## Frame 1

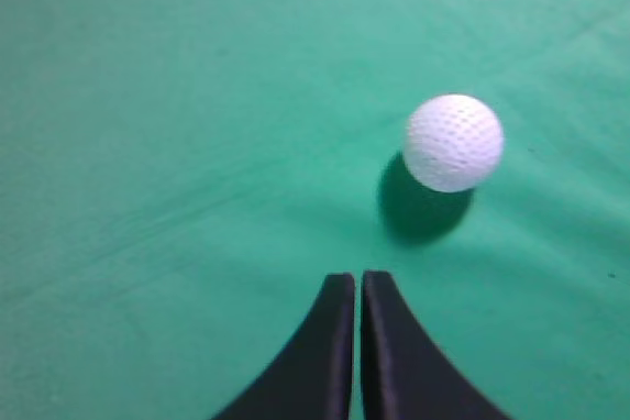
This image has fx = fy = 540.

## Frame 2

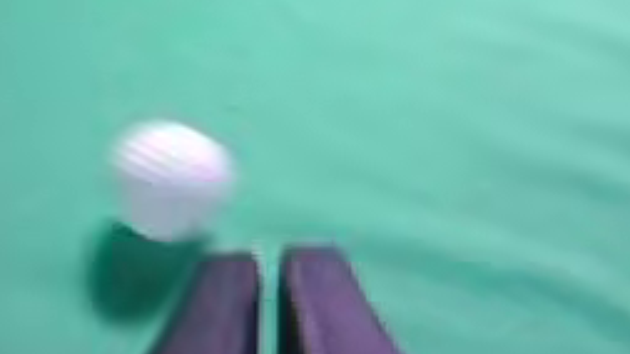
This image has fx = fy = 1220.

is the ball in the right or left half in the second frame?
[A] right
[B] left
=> [B] left
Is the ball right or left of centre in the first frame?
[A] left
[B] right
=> [B] right
